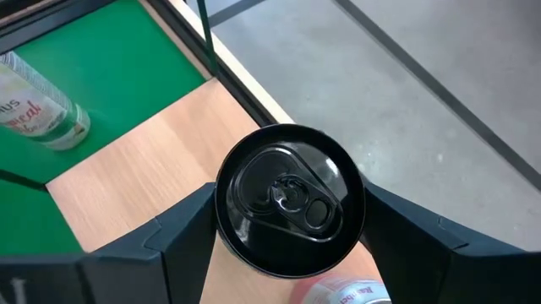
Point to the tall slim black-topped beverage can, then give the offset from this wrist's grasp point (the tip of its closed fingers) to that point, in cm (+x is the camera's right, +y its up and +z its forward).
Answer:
(290, 198), offset (-0.4, 0.2, -1.2)

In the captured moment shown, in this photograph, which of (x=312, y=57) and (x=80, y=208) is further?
(x=312, y=57)

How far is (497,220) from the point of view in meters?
1.112

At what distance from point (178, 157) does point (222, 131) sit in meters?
0.050

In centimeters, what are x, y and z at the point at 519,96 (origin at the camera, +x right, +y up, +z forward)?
(117.7, 26.4, 129.7)

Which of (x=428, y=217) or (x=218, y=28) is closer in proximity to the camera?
(x=428, y=217)

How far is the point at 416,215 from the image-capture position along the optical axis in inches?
3.01

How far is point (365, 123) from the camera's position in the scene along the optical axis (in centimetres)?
123.1

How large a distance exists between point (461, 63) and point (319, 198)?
1.616 m

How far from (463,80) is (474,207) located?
1.995 ft

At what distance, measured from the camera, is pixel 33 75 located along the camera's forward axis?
0.787 feet

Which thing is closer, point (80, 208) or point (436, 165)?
point (80, 208)

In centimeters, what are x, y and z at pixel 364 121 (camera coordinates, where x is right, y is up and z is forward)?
(41.8, 14.0, 123.4)

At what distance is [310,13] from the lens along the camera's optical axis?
4.671 feet

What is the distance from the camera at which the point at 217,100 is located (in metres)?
0.293

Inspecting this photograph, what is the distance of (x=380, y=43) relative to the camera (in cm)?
137.5

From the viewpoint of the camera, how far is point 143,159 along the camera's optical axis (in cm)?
26.9

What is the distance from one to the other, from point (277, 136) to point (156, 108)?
0.276 metres
